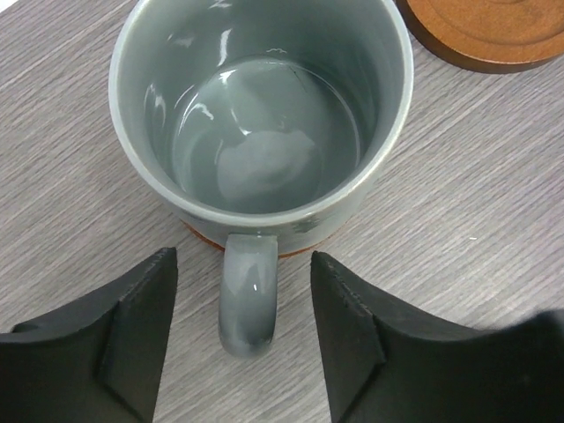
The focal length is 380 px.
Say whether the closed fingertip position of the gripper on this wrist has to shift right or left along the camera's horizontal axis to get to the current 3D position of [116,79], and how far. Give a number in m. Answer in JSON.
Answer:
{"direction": "left", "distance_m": 0.033}

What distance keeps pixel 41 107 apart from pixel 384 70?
19.3 cm

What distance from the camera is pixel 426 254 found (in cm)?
20.2

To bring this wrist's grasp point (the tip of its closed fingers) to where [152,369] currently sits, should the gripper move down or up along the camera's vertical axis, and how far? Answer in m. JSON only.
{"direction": "down", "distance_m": 0.028}

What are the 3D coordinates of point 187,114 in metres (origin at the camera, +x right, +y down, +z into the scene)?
(-0.039, -0.040, 0.154)

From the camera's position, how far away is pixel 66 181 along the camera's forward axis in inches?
8.02

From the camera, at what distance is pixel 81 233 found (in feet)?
0.658

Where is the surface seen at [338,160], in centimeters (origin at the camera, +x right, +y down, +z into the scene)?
(2.3, -2.1, 15.8)

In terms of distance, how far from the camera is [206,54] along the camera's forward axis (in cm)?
14.5

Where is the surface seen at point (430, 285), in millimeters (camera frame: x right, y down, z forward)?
(75, 37, 200)

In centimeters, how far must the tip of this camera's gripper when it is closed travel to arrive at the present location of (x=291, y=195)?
3.3

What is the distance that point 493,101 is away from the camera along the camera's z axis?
0.212 m

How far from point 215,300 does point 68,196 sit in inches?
3.97

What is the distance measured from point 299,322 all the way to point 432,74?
151mm

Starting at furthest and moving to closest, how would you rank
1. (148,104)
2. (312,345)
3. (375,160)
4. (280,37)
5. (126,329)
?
1. (312,345)
2. (280,37)
3. (148,104)
4. (375,160)
5. (126,329)

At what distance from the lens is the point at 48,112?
20.9 centimetres

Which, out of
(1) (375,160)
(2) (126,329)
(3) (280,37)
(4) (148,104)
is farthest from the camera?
(3) (280,37)

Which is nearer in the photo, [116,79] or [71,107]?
[116,79]

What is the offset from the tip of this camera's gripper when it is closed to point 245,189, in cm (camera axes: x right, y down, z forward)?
(0.0, -2.8, 1.0)

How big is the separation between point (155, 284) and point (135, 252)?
9.7 cm

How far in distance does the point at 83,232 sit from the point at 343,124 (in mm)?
148

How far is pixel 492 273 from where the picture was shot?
0.659 feet

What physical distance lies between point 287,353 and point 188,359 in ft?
0.170

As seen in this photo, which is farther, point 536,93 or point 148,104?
point 536,93

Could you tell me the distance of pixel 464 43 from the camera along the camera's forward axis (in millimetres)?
205

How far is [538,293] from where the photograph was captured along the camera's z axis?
200mm

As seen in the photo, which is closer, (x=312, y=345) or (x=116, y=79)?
(x=116, y=79)
